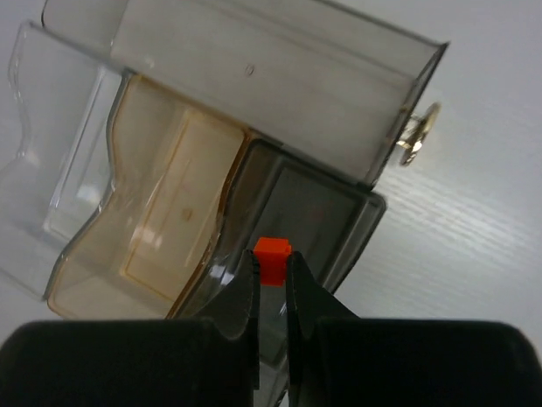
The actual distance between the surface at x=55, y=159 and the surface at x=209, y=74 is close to 151 mm.
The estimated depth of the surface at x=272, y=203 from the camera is 251 mm.
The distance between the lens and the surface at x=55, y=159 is 290 mm.
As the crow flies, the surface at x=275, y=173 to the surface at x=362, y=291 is 104 mm.
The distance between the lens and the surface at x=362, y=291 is 243 mm.
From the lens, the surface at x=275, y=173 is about 249 mm away.
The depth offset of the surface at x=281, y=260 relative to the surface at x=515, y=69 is -81 mm.
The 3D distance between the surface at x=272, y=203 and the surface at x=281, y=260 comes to 123 mm.
